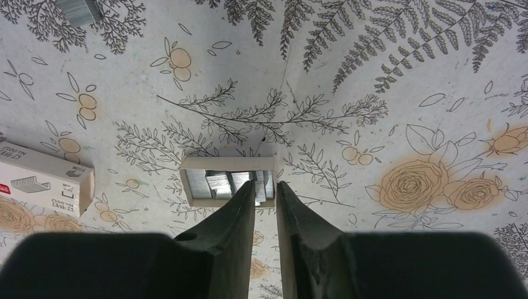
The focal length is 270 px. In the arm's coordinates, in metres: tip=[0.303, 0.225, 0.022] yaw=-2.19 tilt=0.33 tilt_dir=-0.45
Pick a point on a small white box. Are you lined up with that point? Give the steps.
Small white box: pixel (45, 180)
Spot straight below the gripper: (266, 172)
Error right in the image ≈ -0.131 m
Error up in the image ≈ -0.002 m
Image right, in the arm's axes = (cos(yaw), sin(yaw)) = (cos(-2.19), sin(-2.19)) = (-0.580, -0.814)
Image up, in the arm's axes = (-sin(yaw), cos(yaw)) = (0.814, -0.580)
Move = error right × image right + error up × image up = -0.131 × (-0.580, -0.814) + (-0.002) × (0.814, -0.580) = (0.074, 0.108) m
Target = tip + move = (0.303, 0.225) + (0.074, 0.108) = (0.377, 0.333) m
Length of the move = √(0.074² + 0.108²) = 0.131 m
Lined up (within 0.02 m)? 0.131 ≥ 0.02, so no
